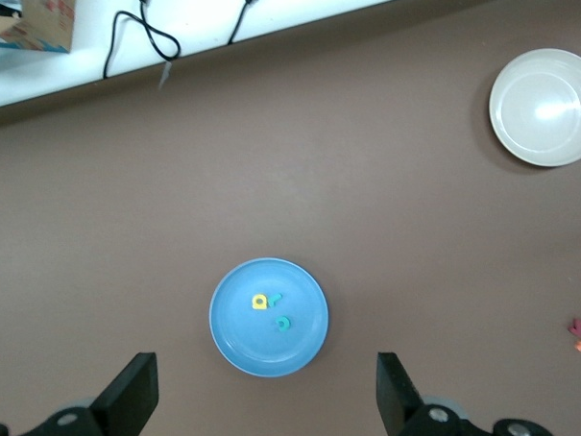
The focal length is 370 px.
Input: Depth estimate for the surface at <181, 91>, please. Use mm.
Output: approx. 656 mm
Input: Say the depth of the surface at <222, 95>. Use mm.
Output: approx. 653 mm
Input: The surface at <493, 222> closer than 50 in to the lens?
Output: yes
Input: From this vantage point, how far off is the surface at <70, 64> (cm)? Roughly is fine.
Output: approx. 62 cm
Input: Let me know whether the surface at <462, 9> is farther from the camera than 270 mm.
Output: yes
